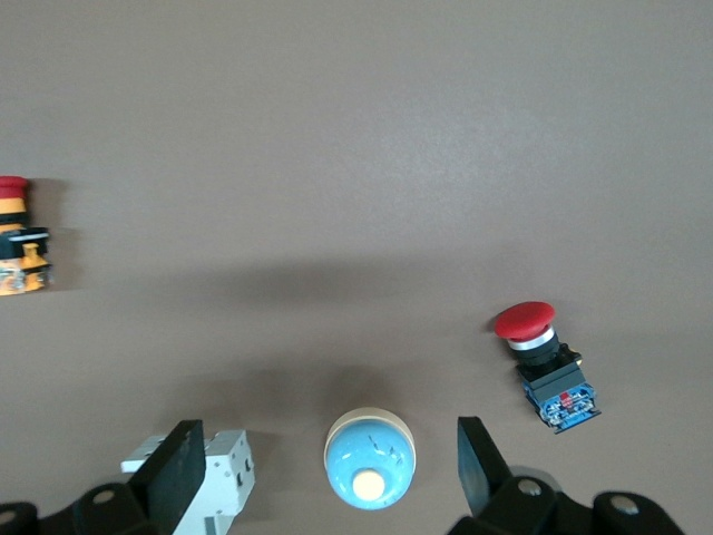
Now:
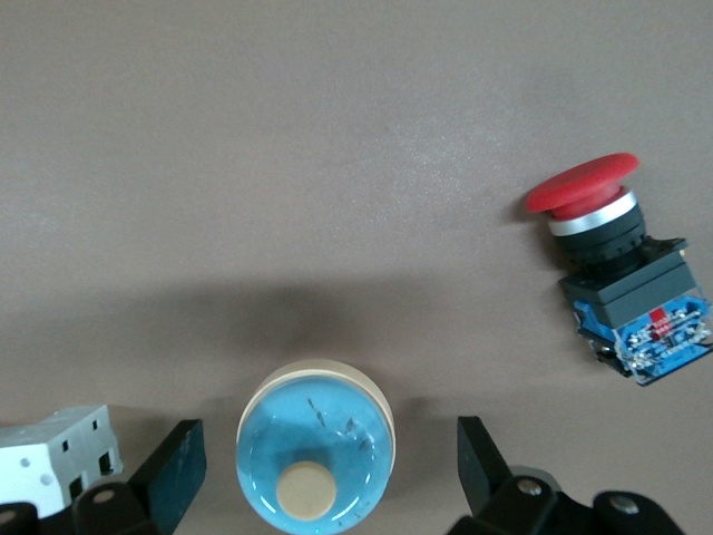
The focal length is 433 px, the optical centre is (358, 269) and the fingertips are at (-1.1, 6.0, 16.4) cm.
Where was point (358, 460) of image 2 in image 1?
[396, 469]
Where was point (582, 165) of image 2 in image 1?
[526, 306]
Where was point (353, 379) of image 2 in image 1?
[392, 421]
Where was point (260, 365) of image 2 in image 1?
[335, 409]
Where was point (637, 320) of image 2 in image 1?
[552, 398]
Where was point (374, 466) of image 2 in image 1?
[404, 472]
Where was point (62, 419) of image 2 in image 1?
[226, 439]
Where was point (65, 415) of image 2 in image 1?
[225, 436]
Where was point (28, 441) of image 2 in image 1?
[217, 453]
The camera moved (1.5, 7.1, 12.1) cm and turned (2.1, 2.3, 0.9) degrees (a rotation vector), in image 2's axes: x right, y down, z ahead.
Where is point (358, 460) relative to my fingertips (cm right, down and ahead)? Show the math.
Match in image 1: (396, 469)
Lens distortion: small
With the camera's turn undone = (396, 469) rotated by (-2.1, -2.3, -0.9) degrees = (382, 487)
Disparity in y = 487 - 460 = 27 px
Pixels from centre = 487 - 269 = 218 px
Depth = (focal length * move down - pixels from centre * move ahead) / disparity = (433 * 7.1 - 218 * 12.1) / 27 = (3074.3 - 2637.8) / 27 = 436.5 / 27 = 16.2 cm
Right of the camera = (x - centre x) * depth / focal length = (358 - 358) * 16.2 / 433 = 0.0 cm
Down from the camera = (y - centre y) * depth / focal length = (460 - 269) * 16.2 / 433 = 7.1 cm
Offset = (right, down, depth) - fingertips = (0.0, 7.1, 16.2) - (-1.1, 6.0, 16.4) = (1.1, 1.1, -0.2) cm
Between the fingers? maybe
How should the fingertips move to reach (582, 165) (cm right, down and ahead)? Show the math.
Match in image 1: (526, 306)
Lens distortion: small
With the camera's turn undone = (526, 306) rotated by (-2.1, -2.3, -0.9) degrees = (508, 319)
Disparity in y = 319 - 165 = 154 px
Pixels from centre = 319 - 269 = 50 px
Depth = (focal length * move down - pixels from centre * move ahead) / disparity = (433 * 7.1 - 50 * 12.1) / 154 = (3074.3 - 605) / 154 = 2469.3 / 154 = 16.0 cm
Right of the camera = (x - centre x) * depth / focal length = (582 - 358) * 16.0 / 433 = 8.3 cm
Down from the camera = (y - centre y) * depth / focal length = (165 - 269) * 16.0 / 433 = -3.8 cm
Offset = (right, down, depth) - fingertips = (8.3, -3.8, 16.0) - (-1.1, 6.0, 16.4) = (9.4, -9.8, -0.4) cm
Between the fingers? no
